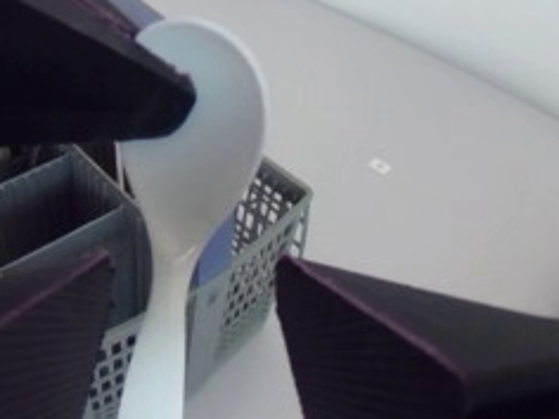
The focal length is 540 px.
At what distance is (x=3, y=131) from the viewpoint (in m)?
0.078

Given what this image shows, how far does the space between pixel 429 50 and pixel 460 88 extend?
0.094m

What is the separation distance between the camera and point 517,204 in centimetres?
47.7

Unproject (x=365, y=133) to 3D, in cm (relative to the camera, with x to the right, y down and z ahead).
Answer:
(8.5, -7.2, 52.0)

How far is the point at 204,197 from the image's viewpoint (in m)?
0.105

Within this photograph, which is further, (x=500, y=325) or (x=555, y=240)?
(x=555, y=240)

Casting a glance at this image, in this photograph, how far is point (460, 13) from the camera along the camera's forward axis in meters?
0.634

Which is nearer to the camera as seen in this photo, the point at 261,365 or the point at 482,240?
the point at 261,365

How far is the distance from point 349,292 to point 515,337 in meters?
0.034

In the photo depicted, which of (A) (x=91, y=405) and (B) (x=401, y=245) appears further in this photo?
(B) (x=401, y=245)

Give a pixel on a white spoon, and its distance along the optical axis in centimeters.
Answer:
(200, 143), 9.9 centimeters

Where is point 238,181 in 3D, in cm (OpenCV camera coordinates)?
(-0.8, -0.5, 10.2)

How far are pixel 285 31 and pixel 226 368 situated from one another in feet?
1.532

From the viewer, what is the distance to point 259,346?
13.24 inches

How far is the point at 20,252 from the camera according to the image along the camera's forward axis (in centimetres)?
28.9

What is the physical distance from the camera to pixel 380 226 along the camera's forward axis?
432mm

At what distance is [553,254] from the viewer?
1.431 feet

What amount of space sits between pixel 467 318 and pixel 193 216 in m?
0.056
